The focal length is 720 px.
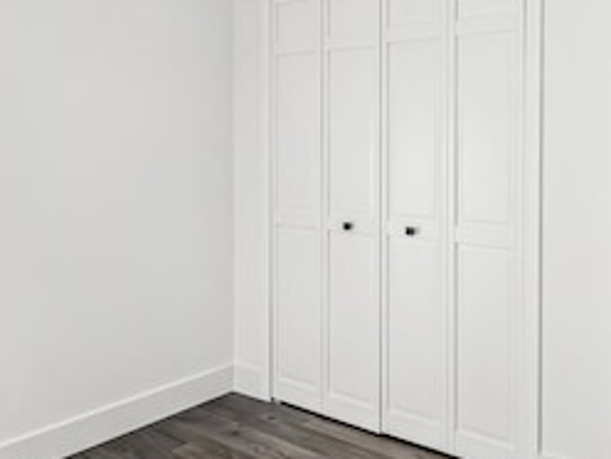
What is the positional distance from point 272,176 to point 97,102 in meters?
0.99

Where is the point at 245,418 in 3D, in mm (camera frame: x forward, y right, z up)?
(3453, -298, -863)

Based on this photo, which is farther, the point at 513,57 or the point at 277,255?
the point at 277,255

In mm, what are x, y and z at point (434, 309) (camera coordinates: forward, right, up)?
(3142, 524, -321)

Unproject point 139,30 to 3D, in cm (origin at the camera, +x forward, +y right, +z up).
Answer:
(309, -75, 89)

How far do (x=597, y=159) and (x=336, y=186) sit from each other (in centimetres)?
114

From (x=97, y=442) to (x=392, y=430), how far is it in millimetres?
1271

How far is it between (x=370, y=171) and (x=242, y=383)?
131 centimetres

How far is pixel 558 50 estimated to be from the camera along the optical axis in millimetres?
2702

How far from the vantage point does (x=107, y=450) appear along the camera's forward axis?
3048 millimetres

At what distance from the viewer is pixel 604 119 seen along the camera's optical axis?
263 cm

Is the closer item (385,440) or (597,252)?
(597,252)

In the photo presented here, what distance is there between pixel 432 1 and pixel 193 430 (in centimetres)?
213

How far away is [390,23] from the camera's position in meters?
3.10

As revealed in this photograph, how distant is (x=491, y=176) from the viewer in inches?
115

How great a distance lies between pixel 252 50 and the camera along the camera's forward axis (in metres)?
3.55

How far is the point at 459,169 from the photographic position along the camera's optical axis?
9.83 ft

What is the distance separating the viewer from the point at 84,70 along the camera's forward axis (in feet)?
9.44

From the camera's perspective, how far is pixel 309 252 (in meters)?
3.50

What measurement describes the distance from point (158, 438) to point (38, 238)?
3.41 feet

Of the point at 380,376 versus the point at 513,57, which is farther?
the point at 380,376
